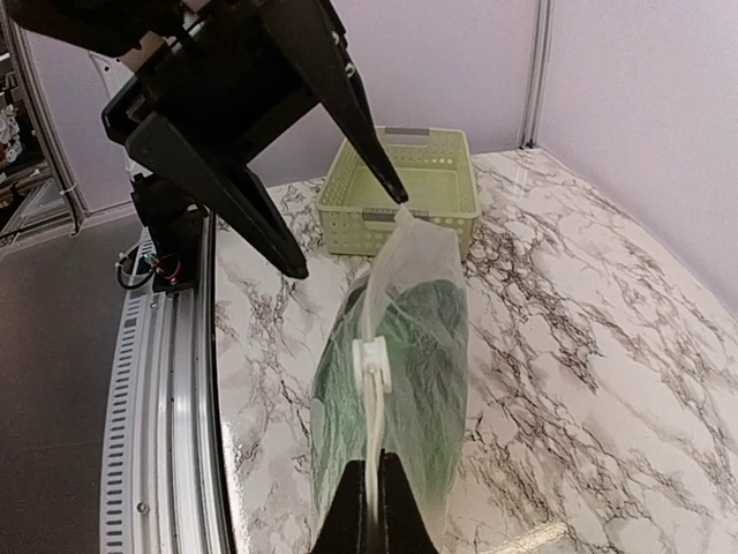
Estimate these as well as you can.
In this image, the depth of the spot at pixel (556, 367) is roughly 39.3 cm.
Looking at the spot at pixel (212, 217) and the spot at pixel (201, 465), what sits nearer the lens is the spot at pixel (201, 465).
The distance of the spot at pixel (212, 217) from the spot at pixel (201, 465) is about 43.2 cm.
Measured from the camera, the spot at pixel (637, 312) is 44.0 cm away.
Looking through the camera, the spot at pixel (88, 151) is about 62.0 cm away.
